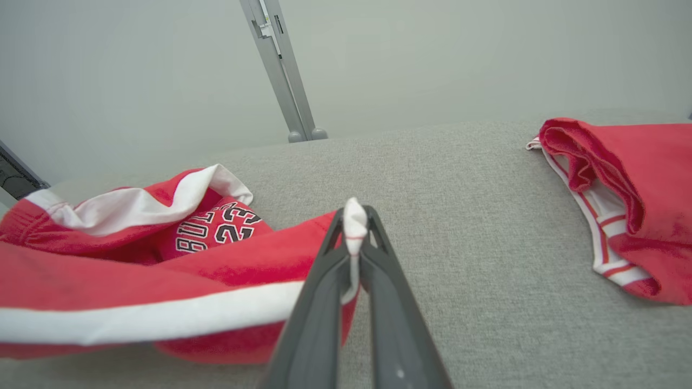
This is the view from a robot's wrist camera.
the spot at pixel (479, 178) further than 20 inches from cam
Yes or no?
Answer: no
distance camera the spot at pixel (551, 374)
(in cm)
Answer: 12.9 centimetres
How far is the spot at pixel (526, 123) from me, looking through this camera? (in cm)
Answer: 31.8 centimetres
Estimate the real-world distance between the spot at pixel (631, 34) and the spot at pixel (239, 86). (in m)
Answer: 0.852 metres
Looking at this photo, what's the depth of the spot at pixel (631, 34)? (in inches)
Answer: 19.6 inches
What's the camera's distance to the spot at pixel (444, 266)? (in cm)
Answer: 18.5 centimetres
